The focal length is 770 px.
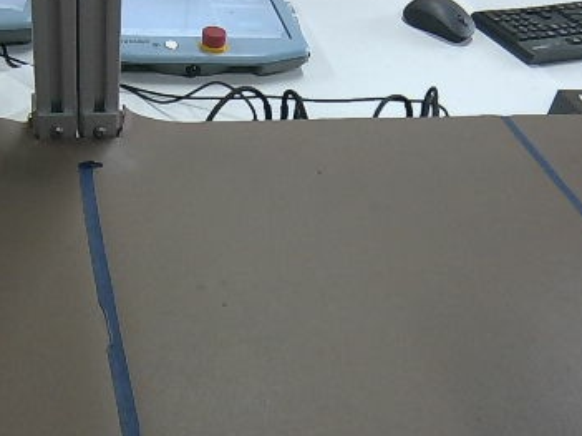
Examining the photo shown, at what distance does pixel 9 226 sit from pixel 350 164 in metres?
0.277

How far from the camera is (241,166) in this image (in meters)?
0.616

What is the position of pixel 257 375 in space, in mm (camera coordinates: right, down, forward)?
(-20, 94, 454)

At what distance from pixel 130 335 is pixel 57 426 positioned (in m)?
0.076

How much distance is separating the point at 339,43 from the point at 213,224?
1.855ft

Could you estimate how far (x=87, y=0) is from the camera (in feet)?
1.743

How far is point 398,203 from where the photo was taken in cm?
61.4

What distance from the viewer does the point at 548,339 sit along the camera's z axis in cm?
52.2

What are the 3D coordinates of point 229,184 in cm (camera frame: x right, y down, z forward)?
(-4.7, -2.5, 59.4)

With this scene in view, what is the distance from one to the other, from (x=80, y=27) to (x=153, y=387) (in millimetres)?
263

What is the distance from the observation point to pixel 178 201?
567 mm

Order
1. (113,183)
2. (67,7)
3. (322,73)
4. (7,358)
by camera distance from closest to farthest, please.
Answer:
(7,358) < (67,7) < (113,183) < (322,73)

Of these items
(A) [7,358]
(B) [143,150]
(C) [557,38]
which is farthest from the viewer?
(C) [557,38]

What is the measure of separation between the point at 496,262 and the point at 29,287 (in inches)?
13.07

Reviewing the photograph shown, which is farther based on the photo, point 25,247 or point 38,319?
point 25,247

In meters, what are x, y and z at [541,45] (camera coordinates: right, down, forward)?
(0.349, -0.240, 1.104)

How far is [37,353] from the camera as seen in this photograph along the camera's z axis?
0.437 meters

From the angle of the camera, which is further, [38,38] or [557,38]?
[557,38]

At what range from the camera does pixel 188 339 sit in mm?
466

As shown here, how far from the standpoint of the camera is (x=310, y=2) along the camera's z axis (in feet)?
3.756

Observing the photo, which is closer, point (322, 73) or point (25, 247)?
point (25, 247)

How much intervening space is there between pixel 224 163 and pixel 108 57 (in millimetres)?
120

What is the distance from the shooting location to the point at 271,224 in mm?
566
